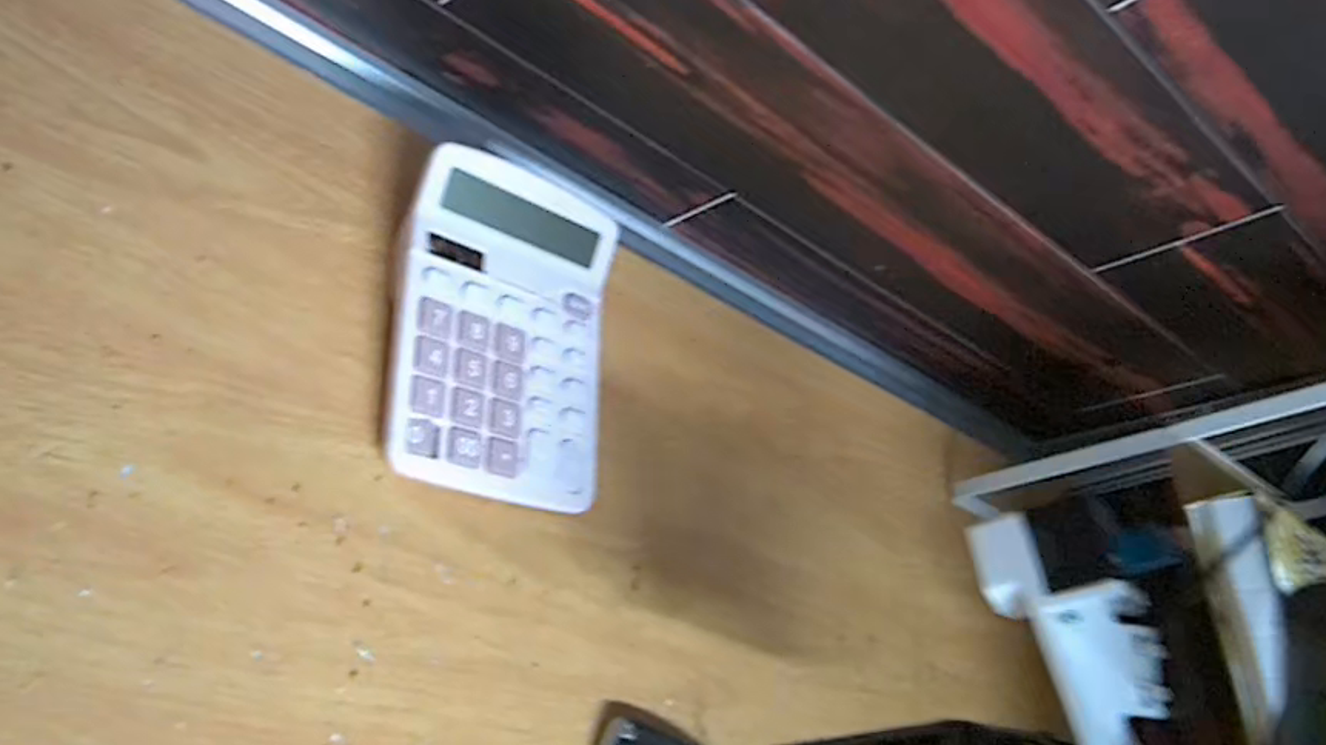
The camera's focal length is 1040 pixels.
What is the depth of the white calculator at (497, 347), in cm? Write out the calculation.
True size ~ 15.2 cm
Edge pixels: (484, 495), (514, 165)
Apparent size = sqrt((514 - 484)**2 + (495 - 165)**2) = 331 px
Distance from the camera = focal length * true size / apparent size = 1040 * 15.2 / 331 = 47.8 cm
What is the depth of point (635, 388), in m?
0.584
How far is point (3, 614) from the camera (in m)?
0.334
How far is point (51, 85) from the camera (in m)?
0.414
